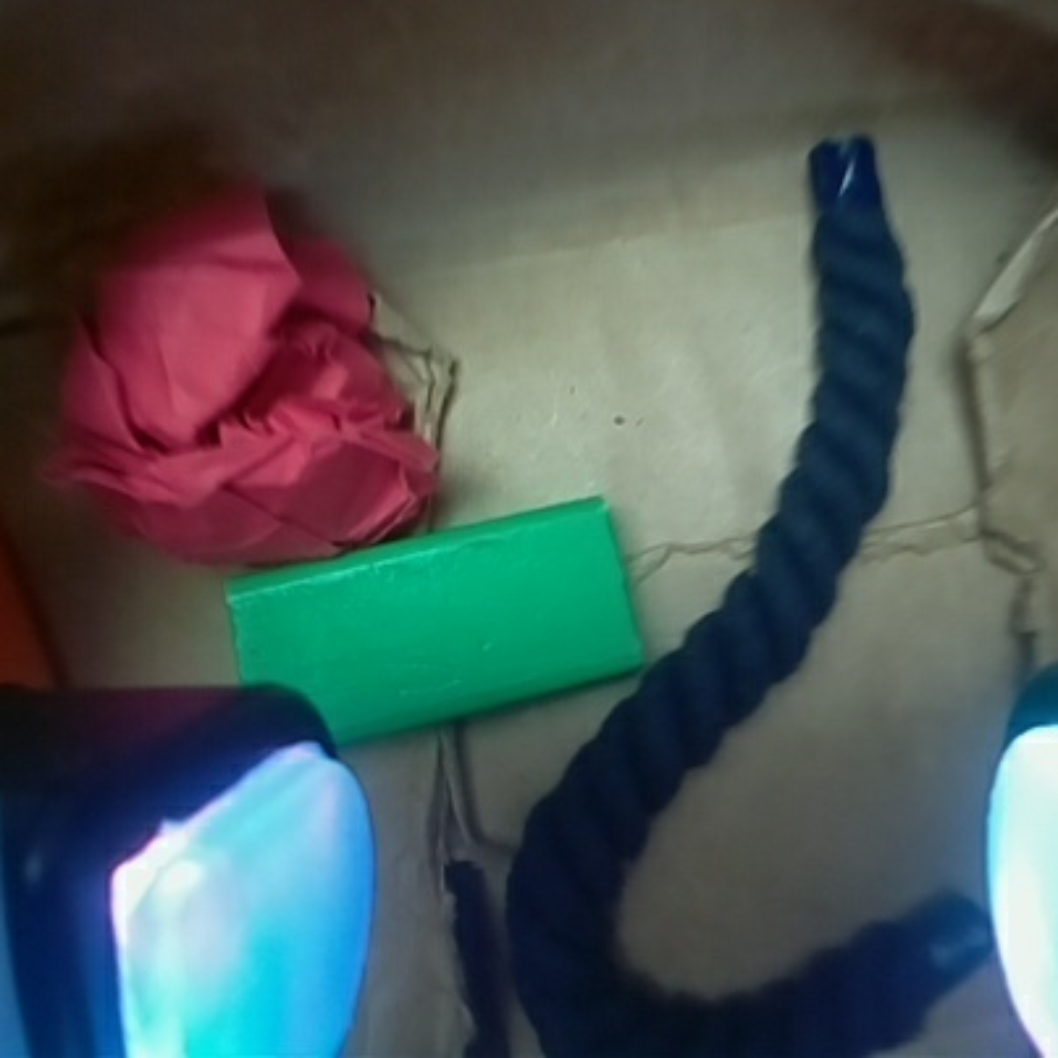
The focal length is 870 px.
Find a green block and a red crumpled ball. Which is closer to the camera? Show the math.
Green block: pixel (439, 615), depth: about 13.7 cm
Red crumpled ball: pixel (237, 392), depth: about 11.6 cm
Compare the depths: 11.6 < 13.7
Closer: red crumpled ball
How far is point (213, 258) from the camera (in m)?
0.118
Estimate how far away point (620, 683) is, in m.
0.150
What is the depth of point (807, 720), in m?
0.157
